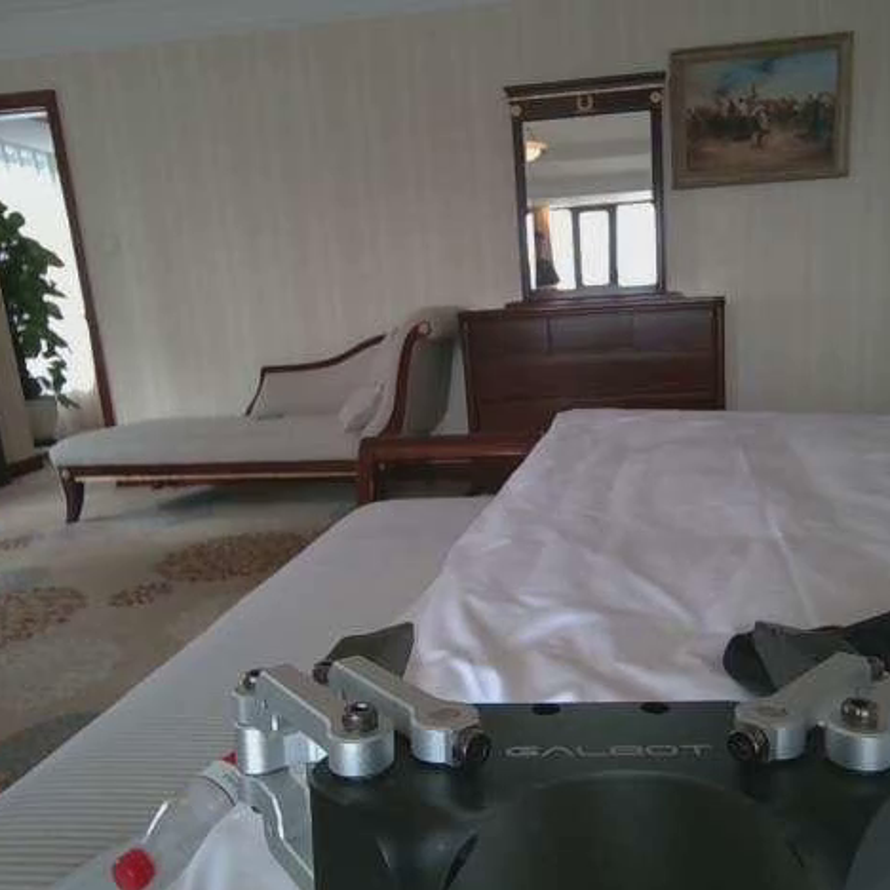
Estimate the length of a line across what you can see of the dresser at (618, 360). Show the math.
Actual size ≈ 111.5 cm
Opposite edges: (467, 371), (721, 354)
Size in the image = sqrt((721 - 467)^2 + (371 - 354)^2) = 255 px
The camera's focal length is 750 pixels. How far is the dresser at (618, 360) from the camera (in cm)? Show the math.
Depth = focal length * actual size / size in the image = 750 * 111.5 / 255 = 327.9 cm
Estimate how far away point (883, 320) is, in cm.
355.1
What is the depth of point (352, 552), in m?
1.484
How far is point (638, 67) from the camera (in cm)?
342.8
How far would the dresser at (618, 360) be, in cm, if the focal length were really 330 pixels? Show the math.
Depth = focal length * actual size / size in the image = 330 * 111.5 / 255 = 144.3 cm
